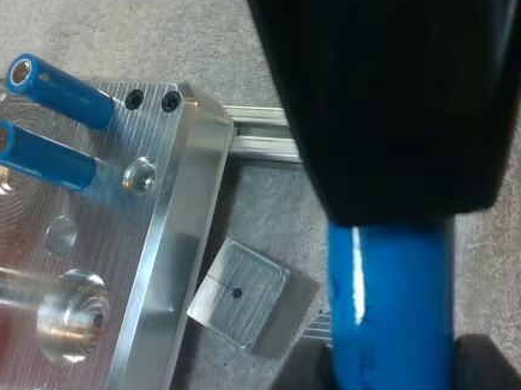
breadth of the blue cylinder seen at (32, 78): 0.7 in
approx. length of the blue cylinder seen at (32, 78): 1.9 in
